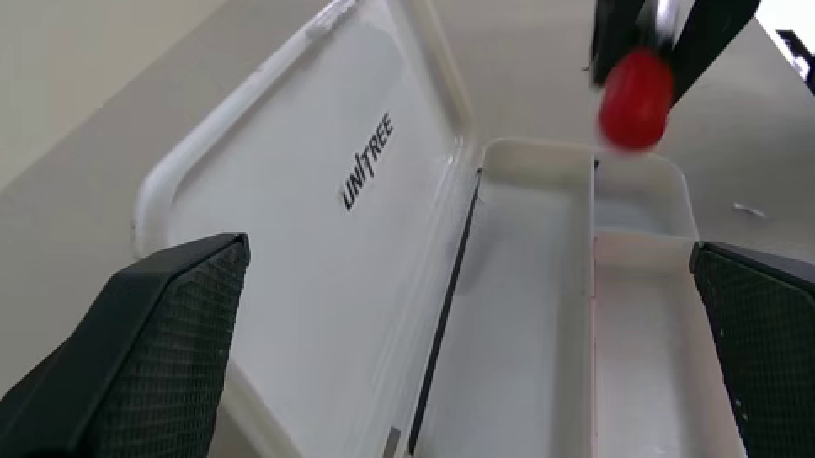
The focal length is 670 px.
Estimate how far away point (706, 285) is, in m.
0.101
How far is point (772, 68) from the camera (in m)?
0.452
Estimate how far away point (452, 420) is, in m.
0.206
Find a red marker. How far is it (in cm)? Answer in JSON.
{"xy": [637, 98], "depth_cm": 19.7}
